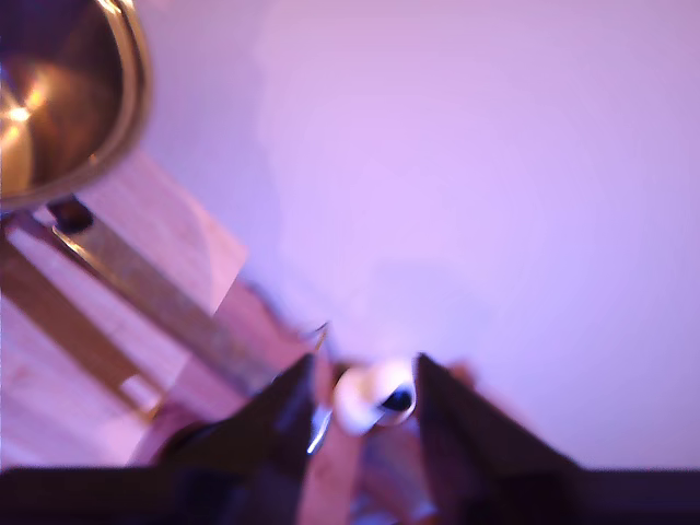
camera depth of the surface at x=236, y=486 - 7.3 cm
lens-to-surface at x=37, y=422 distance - 29.1 cm
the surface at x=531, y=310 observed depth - 62.2 cm
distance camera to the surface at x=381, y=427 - 74.8 cm
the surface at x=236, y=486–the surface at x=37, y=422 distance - 28.2 cm
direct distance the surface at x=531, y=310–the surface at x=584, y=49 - 31.3 cm
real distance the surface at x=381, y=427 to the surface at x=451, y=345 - 17.4 cm
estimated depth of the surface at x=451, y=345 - 68.7 cm
